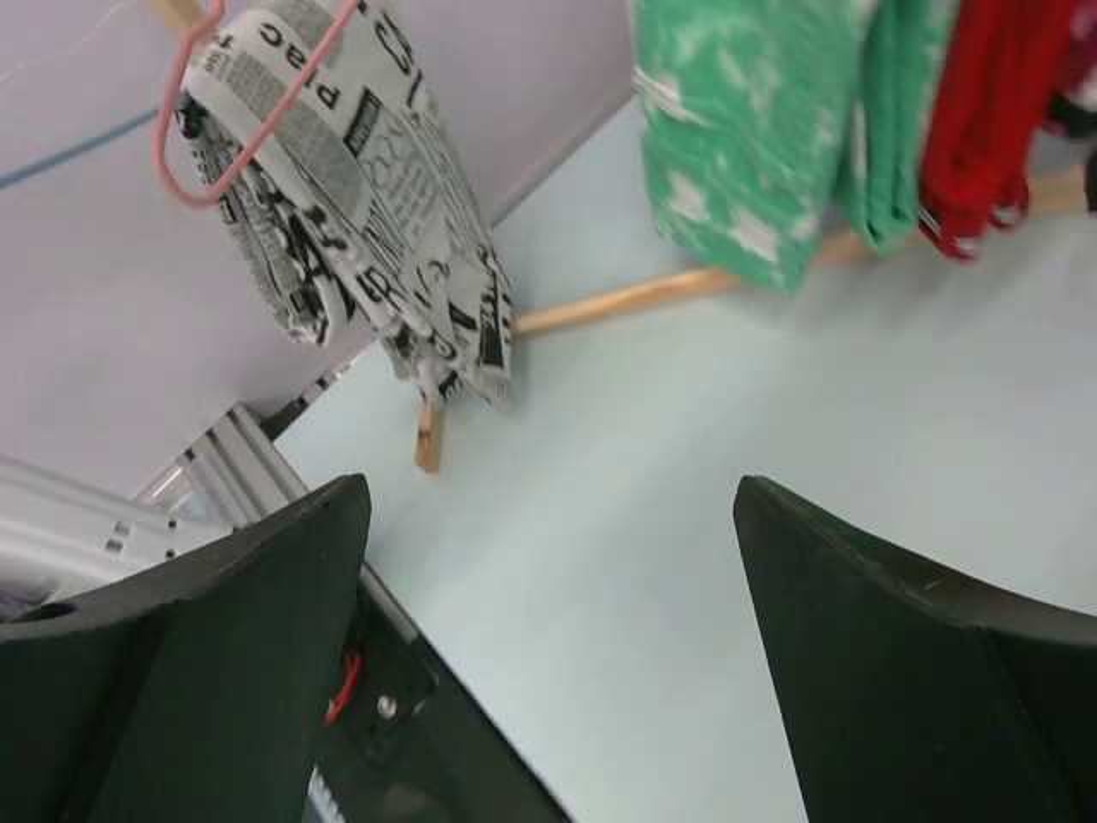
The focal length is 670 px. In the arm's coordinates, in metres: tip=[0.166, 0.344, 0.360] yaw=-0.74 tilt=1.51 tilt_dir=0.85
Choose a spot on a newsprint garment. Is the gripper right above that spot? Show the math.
Newsprint garment: at (345, 191)
Spot straight below the gripper: (749, 725)
Error right in the image ≈ -0.164 m
Error up in the image ≈ 0.269 m
Image right, in the arm's axes = (cos(yaw), sin(yaw)) = (cos(-0.74), sin(-0.74)) = (0.738, -0.674)
Image up, in the arm's axes = (-sin(yaw), cos(yaw)) = (0.674, 0.738)
Move = error right × image right + error up × image up = -0.164 × (0.738, -0.674) + 0.269 × (0.674, 0.738) = (0.060, 0.309) m
New position = tip + move = (0.166, 0.344) + (0.060, 0.309) = (0.226, 0.653) m
Length of the move = √(0.060² + 0.309²) = 0.315 m
Lined up (within 0.02 m)? 0.315 ≥ 0.02, so no
